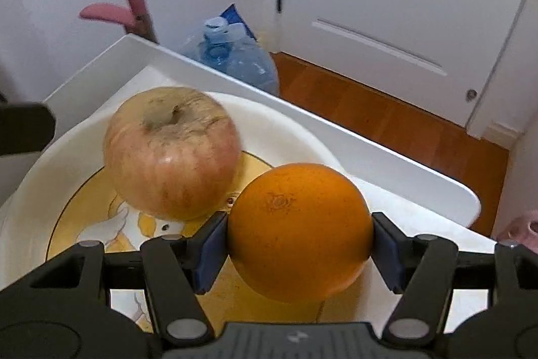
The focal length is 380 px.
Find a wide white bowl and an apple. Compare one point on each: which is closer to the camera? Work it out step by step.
Wide white bowl: at (37, 183), depth ≈ 18.2 cm
Apple: at (171, 153), depth ≈ 16.0 cm
Compare the depths: 16.0 < 18.2
Answer: apple
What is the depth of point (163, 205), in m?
0.166
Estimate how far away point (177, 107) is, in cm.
17.7
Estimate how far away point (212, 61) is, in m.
0.835
